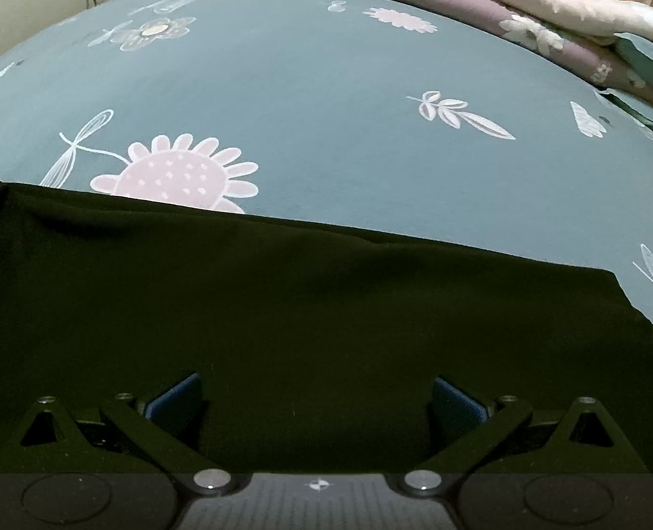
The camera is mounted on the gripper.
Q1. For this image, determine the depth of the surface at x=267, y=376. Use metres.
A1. 0.162

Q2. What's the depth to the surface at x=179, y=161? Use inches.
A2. 10.7

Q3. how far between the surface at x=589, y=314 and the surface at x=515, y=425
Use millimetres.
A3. 174

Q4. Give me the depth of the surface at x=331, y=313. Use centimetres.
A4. 18.5

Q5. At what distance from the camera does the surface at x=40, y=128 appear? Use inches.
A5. 12.1

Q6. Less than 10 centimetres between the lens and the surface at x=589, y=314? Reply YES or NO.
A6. NO

